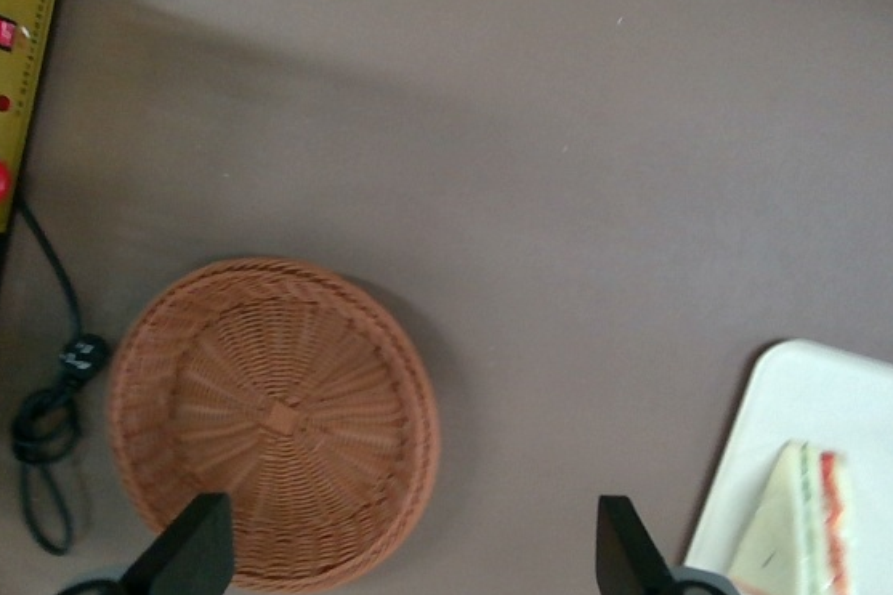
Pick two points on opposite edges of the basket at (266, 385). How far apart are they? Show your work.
Actual span ~ 28.8 cm
Opposite edges: (133, 329), (419, 516)
Apparent span = sqrt((419 - 133)**2 + (516 - 329)**2) = 342 px
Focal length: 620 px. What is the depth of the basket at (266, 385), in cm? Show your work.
Distance = focal length * actual span / apparent span = 620 * 28.8 / 342 = 52.2 cm
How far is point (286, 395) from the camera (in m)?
0.559
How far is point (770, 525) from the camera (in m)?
0.518
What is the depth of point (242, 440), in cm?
56.9
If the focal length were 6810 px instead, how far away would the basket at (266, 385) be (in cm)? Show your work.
Distance = focal length * actual span / apparent span = 6810 * 28.8 / 342 = 573.5 cm
